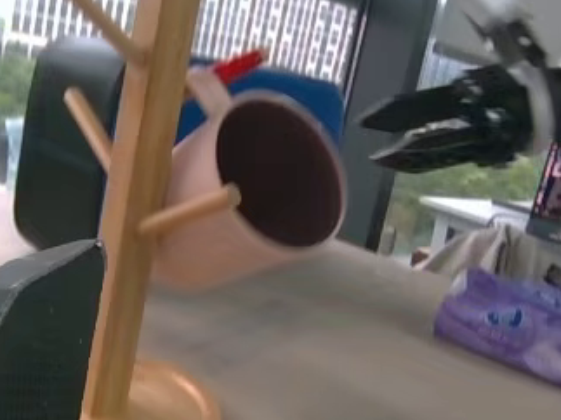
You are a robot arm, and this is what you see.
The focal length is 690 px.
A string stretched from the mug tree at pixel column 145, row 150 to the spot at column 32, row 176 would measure 262 millimeters.
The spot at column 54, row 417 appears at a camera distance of 80 millimeters.
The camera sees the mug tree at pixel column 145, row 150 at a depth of 289 millimeters.
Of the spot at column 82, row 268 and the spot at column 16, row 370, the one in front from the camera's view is the spot at column 16, row 370.
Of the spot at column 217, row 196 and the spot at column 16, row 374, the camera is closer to the spot at column 16, row 374.
